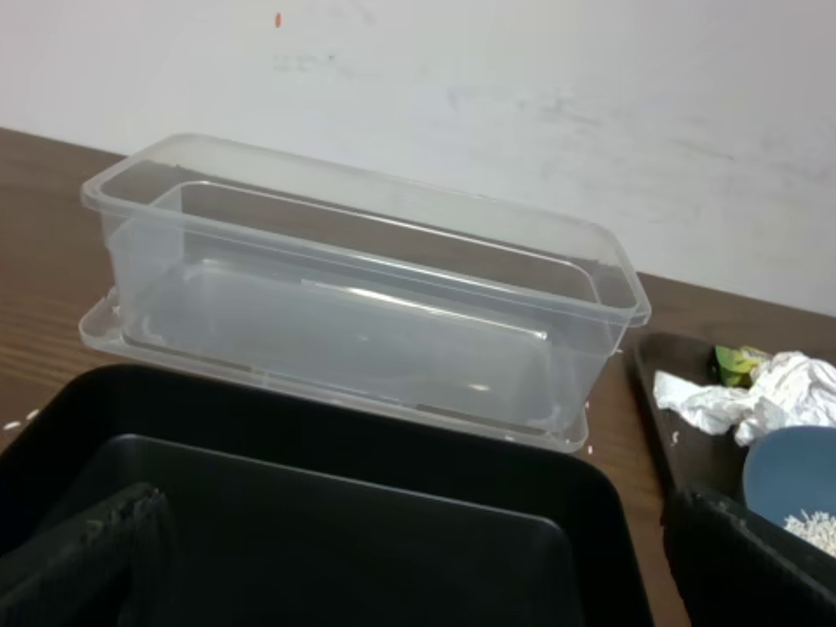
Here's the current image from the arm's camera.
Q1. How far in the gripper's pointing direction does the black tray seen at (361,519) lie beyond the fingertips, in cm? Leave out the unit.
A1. 13.6

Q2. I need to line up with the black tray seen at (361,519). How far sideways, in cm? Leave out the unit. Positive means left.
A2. 2.7

